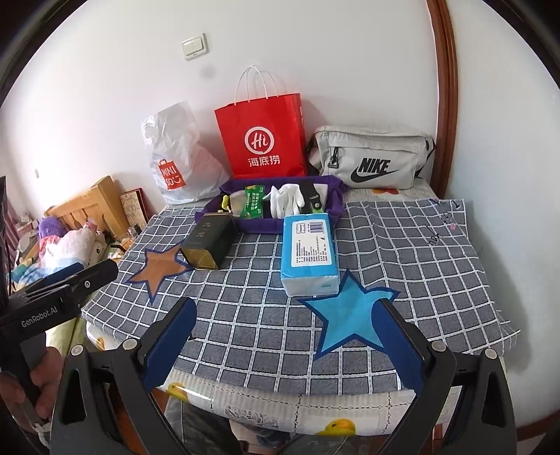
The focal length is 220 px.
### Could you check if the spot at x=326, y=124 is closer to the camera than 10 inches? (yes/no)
no

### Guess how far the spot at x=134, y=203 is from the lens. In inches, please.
roughly 33.9 inches

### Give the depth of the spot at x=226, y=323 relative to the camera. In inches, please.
roughly 13.1 inches

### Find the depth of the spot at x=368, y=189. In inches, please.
roughly 22.9 inches

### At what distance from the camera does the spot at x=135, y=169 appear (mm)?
roughly 791 millimeters

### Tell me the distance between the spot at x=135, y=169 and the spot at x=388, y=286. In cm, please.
roughly 105.9 centimeters

